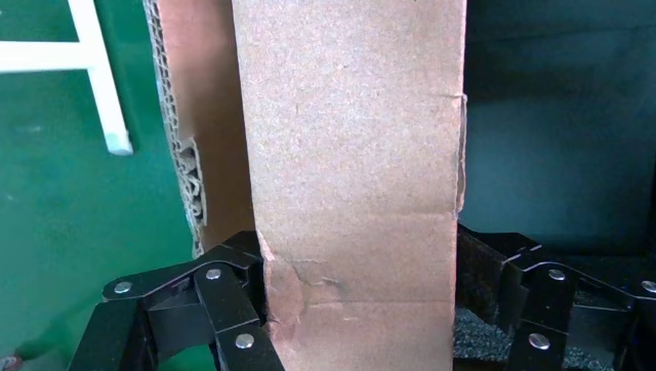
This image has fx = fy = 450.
Prompt: Give me the range from the camera to pixel column 393, row 353. [mm]
Response: 136 mm

Prompt: In the actual world, pixel column 304, row 159 is how far from pixel column 326, row 252 in mm?
Response: 28 mm

Prompt: Let me know the depth of pixel column 152, row 152. [mm]
Response: 911 mm

Prompt: For this image, is pixel column 326, row 252 less than 70 mm away from the camera? Return a boolean.
Response: false

